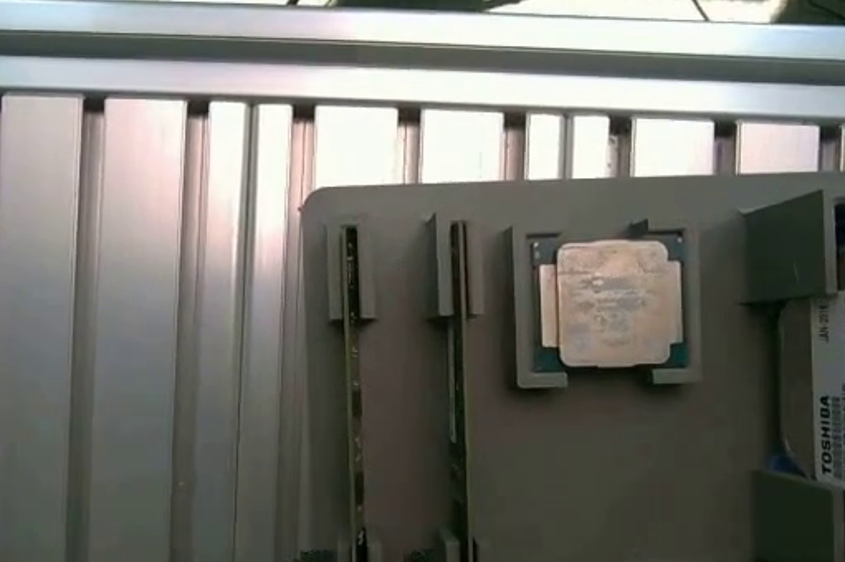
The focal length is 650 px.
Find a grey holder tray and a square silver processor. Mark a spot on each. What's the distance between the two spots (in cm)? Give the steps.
Grey holder tray: at (596, 486), depth: about 23.6 cm
Square silver processor: at (611, 304), depth: about 22.3 cm
Gap across the image: about 6.5 cm
Depth gap = 23.6 - 22.3 = 1.3 cm
Straight-line distance = sqrt(gap across the image^2 + depth gap^2) = sqrt(6.5^2 + 1.3^2) = 6.6 cm
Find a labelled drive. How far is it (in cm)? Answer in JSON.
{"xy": [830, 412], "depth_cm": 20.4}
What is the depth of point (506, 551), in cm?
23.6
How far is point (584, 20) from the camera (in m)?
0.245
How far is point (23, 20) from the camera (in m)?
0.245
